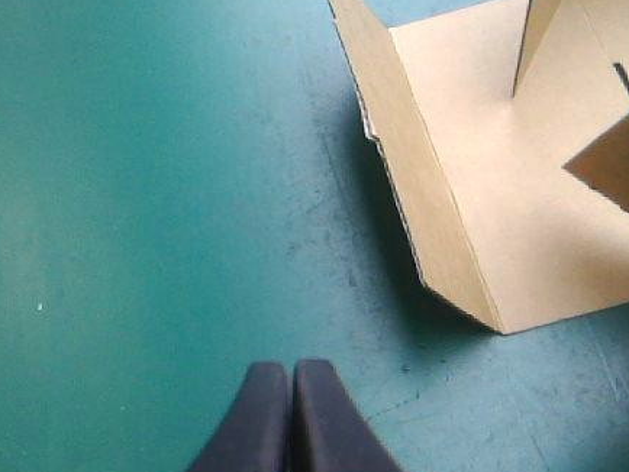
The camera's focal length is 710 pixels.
1. What's the distance from my viewpoint to the surface at (221,161)?
14.9 inches
2. What's the distance from my viewpoint to the surface at (332,416)?
3.8 inches
3. What's the distance from my viewpoint to the surface at (0,80)?
16.4 inches
4. What's the distance from my viewpoint to the surface at (560,73)?
14.7 inches
5. What's the distance from my viewpoint to the surface at (429,181)?
12.8 inches
